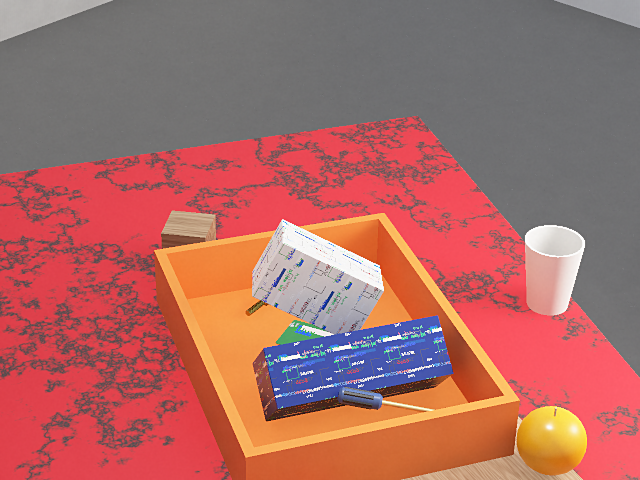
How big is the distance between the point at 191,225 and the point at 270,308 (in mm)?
157

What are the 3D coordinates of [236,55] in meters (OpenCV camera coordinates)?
(-0.264, -0.583, 4.482)

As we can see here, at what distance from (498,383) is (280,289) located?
26.3 cm

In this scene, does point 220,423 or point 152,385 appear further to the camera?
point 152,385

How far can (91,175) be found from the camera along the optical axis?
6.665 feet

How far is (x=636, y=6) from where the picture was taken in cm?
469.2

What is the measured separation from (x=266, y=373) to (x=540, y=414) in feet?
0.965

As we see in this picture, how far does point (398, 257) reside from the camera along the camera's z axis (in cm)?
174.9

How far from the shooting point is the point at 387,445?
4.797 ft

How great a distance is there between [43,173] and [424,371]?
74.1 cm

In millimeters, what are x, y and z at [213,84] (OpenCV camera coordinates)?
(-323, -472, 4303)

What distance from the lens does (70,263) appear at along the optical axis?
183.6 cm

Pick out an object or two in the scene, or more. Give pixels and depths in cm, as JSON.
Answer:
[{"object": "box", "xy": [316, 280], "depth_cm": 157.7}]

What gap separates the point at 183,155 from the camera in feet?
6.844

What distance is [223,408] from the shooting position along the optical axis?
58.04 inches

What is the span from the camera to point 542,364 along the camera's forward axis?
1.670m

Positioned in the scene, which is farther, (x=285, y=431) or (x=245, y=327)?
(x=245, y=327)
